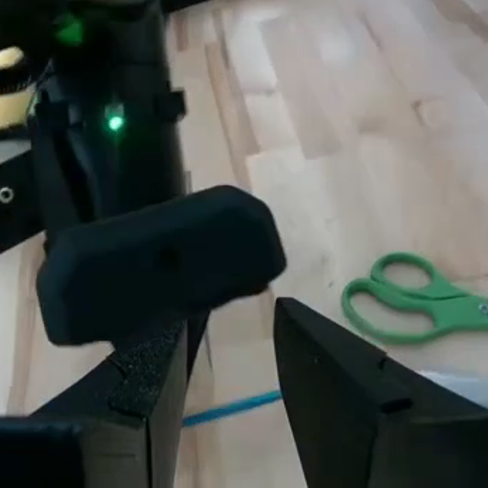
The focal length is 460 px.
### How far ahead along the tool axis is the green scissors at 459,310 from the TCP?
11.6 cm.

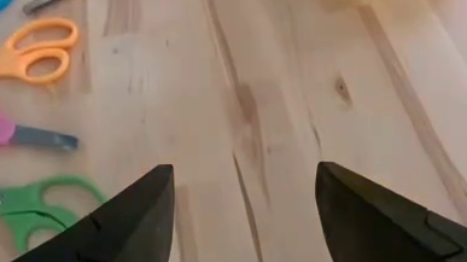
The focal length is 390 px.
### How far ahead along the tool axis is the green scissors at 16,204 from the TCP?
10.9 cm.

